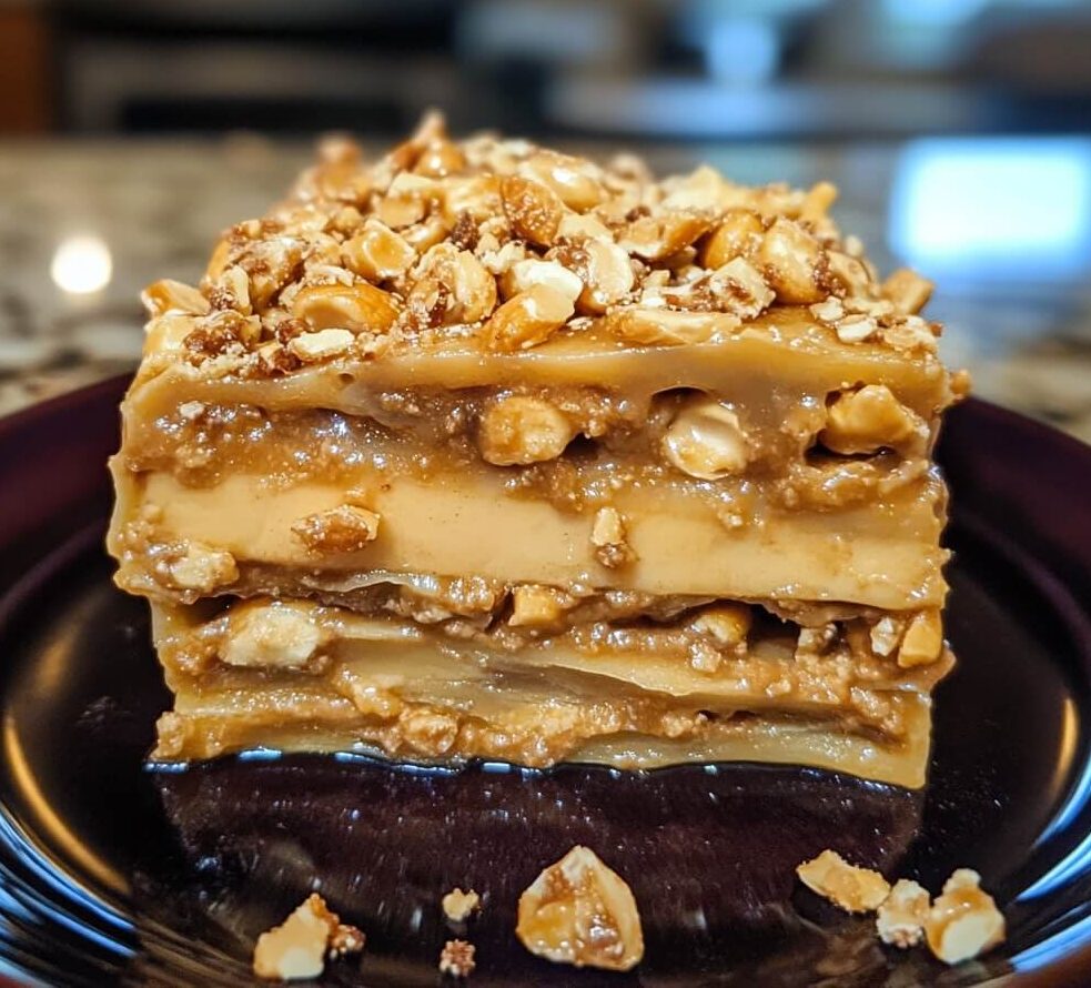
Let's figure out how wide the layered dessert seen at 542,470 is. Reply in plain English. Maybe 76 mm.
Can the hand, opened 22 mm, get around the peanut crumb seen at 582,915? Yes.
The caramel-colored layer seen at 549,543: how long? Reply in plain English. It measures roughly 77 mm.
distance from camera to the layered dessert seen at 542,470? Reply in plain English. 174 mm.
